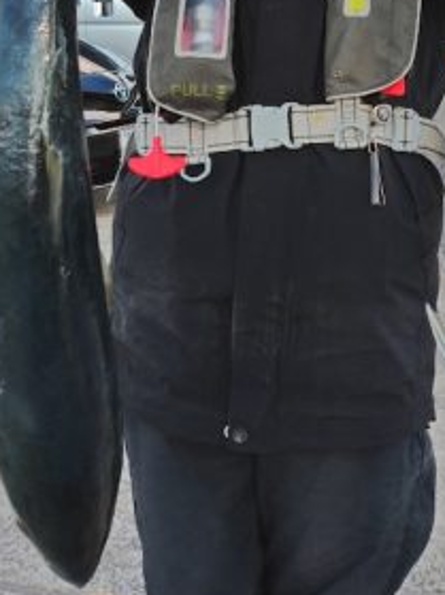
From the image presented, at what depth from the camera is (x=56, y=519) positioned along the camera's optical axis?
1590 millimetres

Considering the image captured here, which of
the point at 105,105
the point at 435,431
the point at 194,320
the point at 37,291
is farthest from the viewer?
the point at 105,105

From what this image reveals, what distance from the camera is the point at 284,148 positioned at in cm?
174

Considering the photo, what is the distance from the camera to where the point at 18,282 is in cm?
150

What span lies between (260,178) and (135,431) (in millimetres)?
490

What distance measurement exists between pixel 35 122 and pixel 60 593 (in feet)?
5.85

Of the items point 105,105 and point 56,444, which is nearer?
point 56,444

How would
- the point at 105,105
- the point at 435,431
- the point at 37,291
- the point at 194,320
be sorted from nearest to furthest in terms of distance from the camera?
1. the point at 37,291
2. the point at 194,320
3. the point at 435,431
4. the point at 105,105

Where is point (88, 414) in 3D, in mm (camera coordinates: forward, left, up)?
(1544, 181, -157)

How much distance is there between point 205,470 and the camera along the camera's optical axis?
184cm

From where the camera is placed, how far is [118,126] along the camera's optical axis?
6664 mm

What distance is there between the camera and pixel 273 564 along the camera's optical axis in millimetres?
1908

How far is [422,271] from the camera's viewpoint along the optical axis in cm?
181

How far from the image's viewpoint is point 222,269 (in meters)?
1.76

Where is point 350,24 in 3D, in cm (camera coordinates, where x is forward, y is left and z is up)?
(171, -20, 43)

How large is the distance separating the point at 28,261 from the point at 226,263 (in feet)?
1.21

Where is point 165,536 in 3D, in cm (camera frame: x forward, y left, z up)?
(188, 9, -39)

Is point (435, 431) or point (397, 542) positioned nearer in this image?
point (397, 542)

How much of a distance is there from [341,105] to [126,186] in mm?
408

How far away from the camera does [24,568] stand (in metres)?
3.10

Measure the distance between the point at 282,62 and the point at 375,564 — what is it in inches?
32.5

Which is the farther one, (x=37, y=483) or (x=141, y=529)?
(x=141, y=529)

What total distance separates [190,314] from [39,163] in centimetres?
39
